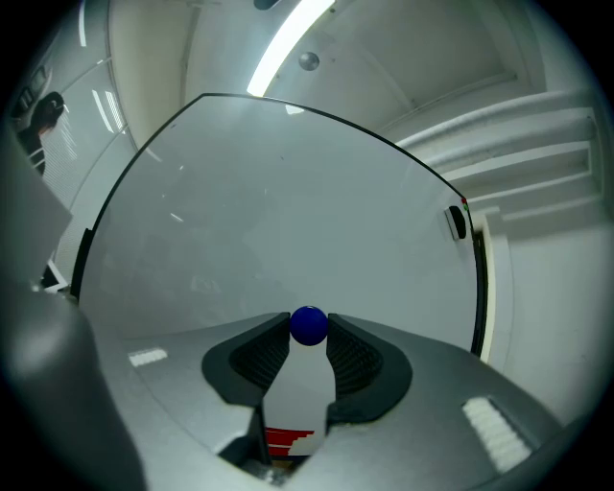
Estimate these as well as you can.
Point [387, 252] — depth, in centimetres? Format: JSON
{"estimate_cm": 27.5}
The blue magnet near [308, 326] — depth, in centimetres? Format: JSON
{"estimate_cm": 9.4}
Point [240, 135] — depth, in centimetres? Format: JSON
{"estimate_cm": 28.4}
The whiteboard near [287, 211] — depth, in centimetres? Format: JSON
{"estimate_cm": 25.3}
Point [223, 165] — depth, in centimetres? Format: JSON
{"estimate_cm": 25.3}
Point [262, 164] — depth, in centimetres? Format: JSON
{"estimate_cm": 27.1}
